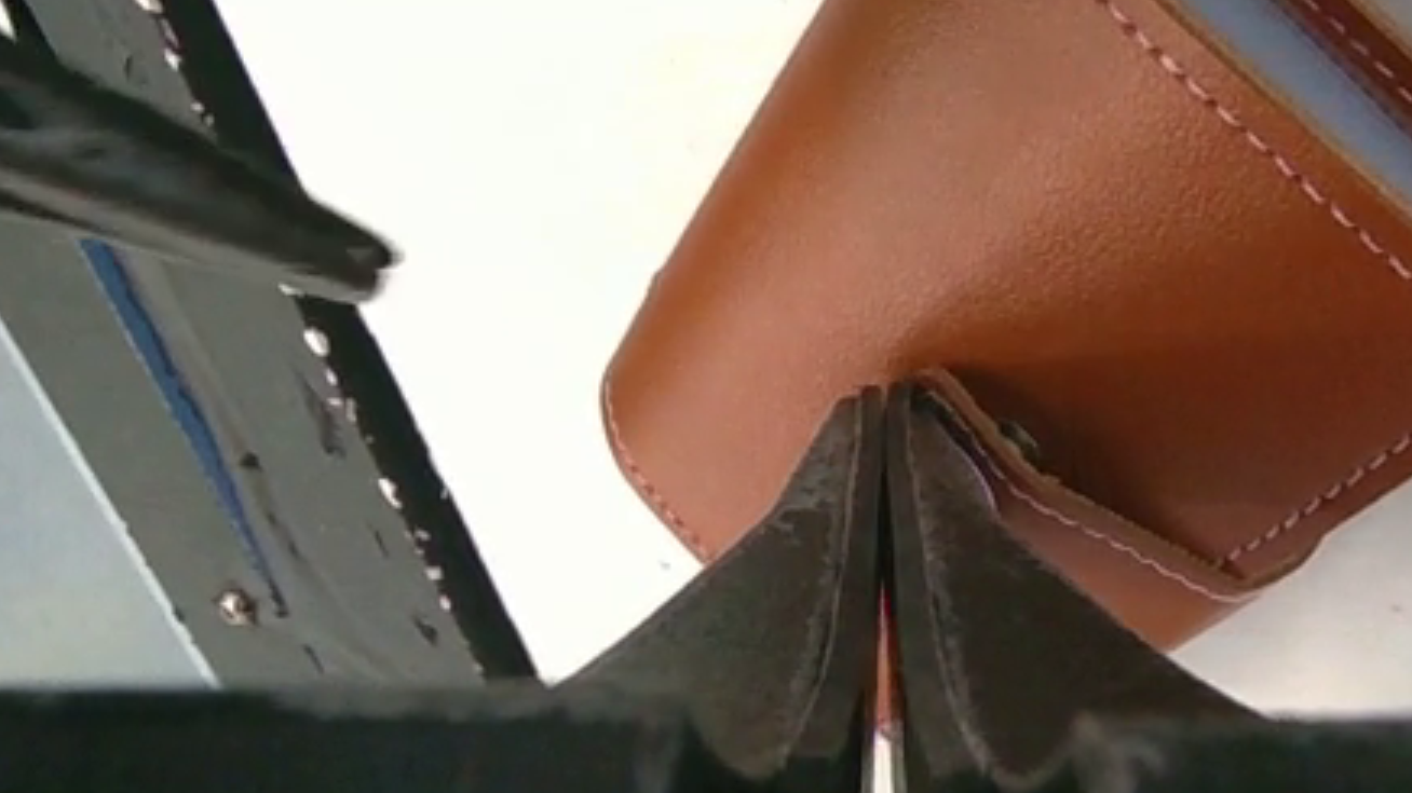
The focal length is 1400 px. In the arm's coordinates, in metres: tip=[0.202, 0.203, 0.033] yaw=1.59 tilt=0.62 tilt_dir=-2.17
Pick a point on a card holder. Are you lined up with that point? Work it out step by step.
Card holder: at (1115, 192)
Where the gripper would land if lowered straight down: (998, 306)
Offset right in the image: about 0.024 m
Offset up in the image: about 0.035 m
Image right, in the arm's axes = (cos(yaw), sin(yaw)) = (cos(1.59), sin(1.59)) = (-0.019, 1.000)
Image up, in the arm's axes = (-sin(yaw), cos(yaw)) = (-1.000, -0.019)
Move = offset right * image right + offset up * image up = 0.024 * (-0.019, 1.000) + 0.035 * (-1.000, -0.019) = (-0.035, 0.023) m
New position = tip + move = (0.202, 0.203) + (-0.035, 0.023) = (0.167, 0.226) m
Distance to move = sqrt((-0.035)^2 + 0.023^2) = 0.042 m
Lined up (within 0.02 m)? 0.042 >= 0.02, so no
